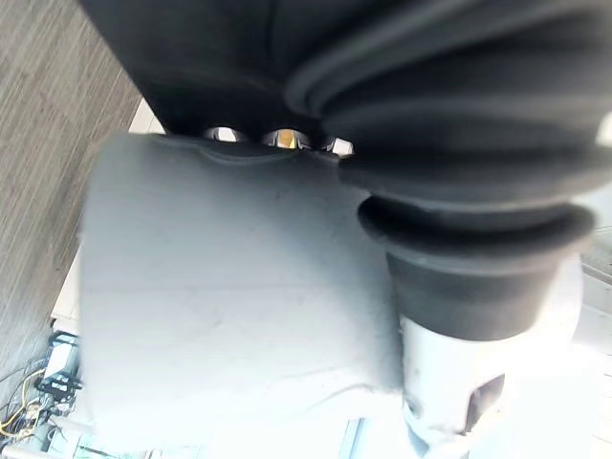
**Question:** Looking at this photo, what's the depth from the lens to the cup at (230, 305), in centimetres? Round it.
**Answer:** 7 cm

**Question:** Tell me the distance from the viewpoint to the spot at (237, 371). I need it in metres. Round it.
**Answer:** 0.06 m

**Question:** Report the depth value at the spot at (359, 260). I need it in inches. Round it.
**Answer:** 3 in

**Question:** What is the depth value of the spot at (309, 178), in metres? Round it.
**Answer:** 0.08 m

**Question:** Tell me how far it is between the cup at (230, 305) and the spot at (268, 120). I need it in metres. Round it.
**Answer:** 0.05 m

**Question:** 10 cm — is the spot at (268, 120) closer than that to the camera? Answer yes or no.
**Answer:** yes

